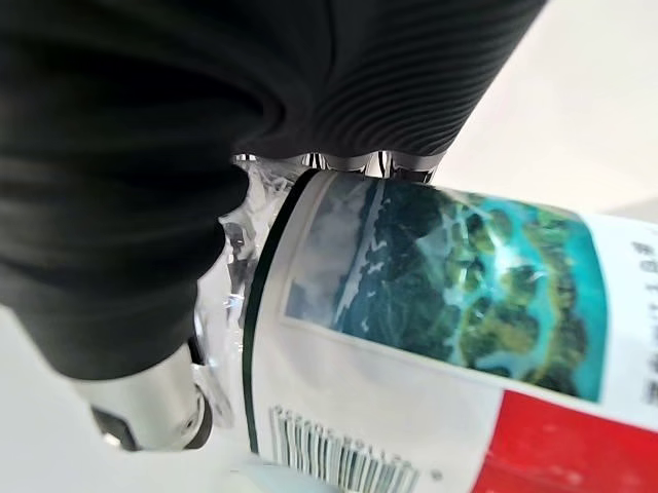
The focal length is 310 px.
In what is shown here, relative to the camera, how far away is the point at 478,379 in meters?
0.06

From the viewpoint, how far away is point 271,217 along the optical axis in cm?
8.2

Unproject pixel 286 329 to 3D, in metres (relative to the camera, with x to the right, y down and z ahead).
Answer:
(-0.007, 0.016, 0.071)

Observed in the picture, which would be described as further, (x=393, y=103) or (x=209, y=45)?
(x=393, y=103)

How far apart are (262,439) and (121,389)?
36 millimetres

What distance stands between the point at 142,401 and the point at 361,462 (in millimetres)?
51

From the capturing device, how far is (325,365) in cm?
6.8

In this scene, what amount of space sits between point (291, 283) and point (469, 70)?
56 millimetres

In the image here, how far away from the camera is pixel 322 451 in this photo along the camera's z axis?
0.243ft

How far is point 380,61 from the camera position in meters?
0.05

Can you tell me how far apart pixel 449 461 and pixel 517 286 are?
3.8 cm

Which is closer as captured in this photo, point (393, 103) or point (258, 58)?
point (258, 58)

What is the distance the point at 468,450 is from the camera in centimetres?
6.2

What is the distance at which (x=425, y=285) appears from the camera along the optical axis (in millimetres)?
68

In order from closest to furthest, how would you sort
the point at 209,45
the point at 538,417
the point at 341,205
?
1. the point at 209,45
2. the point at 538,417
3. the point at 341,205

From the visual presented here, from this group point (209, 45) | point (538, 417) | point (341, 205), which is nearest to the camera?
point (209, 45)

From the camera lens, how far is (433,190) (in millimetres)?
83

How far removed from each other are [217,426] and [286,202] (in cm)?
6.3

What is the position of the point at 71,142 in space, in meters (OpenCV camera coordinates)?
(-0.030, -0.014, 0.038)

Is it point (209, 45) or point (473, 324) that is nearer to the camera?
point (209, 45)

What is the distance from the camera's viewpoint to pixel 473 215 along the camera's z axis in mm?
75

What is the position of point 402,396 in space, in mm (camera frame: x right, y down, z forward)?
(17, 29, 64)

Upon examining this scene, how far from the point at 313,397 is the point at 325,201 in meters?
0.05
